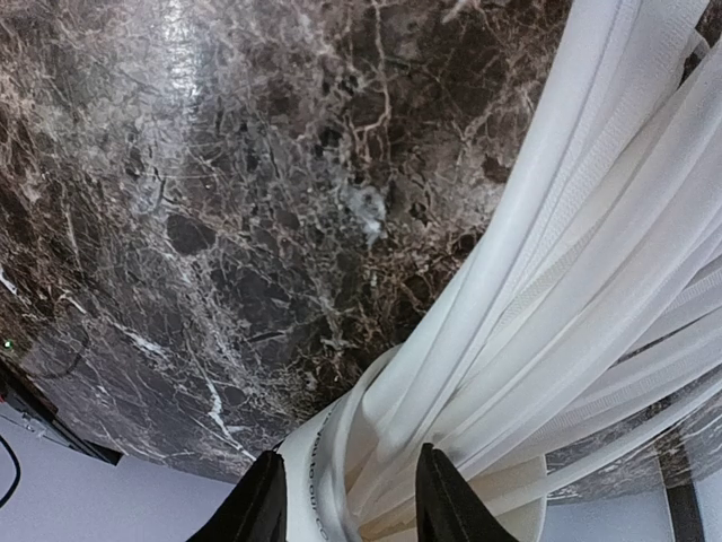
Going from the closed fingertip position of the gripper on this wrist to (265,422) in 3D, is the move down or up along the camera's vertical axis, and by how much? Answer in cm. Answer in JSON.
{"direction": "down", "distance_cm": 3.0}

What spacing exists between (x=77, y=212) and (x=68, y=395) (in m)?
0.215

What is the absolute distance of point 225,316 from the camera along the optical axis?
0.443 feet

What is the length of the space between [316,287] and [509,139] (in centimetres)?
7.0

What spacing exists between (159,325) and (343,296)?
3.23 inches

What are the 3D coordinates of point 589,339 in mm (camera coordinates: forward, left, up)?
(102, -73, -21)

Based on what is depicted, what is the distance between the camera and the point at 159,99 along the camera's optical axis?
8.1 centimetres

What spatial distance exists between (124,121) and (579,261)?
0.125 meters

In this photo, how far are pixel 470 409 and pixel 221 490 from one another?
0.380 meters

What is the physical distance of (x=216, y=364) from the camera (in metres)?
0.159

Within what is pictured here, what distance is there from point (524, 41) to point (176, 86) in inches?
3.07

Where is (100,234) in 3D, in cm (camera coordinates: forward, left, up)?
(11.4, 8.6, 1.3)

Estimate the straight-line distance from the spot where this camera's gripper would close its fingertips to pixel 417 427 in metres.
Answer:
0.026

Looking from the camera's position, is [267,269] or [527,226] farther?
[267,269]

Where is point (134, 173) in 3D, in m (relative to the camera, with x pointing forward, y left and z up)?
(0.096, 0.062, 0.028)

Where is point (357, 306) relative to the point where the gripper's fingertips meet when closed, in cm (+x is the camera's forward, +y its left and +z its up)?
(2.9, -0.2, 4.1)

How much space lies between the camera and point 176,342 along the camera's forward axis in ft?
0.499

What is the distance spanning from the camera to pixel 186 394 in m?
0.187

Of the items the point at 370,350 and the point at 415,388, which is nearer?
the point at 415,388

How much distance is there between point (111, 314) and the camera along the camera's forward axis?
0.479ft

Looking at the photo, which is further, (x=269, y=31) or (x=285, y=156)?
(x=285, y=156)

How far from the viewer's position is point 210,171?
0.094 metres

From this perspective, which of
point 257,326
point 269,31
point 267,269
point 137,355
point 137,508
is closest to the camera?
point 269,31

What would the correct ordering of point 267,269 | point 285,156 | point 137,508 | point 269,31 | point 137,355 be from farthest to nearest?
point 137,508
point 137,355
point 267,269
point 285,156
point 269,31

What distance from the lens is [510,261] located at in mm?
88

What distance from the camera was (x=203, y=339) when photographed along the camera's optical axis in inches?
5.79

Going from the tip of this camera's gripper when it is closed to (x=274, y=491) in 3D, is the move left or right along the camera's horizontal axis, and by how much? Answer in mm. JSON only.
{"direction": "left", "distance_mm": 18}
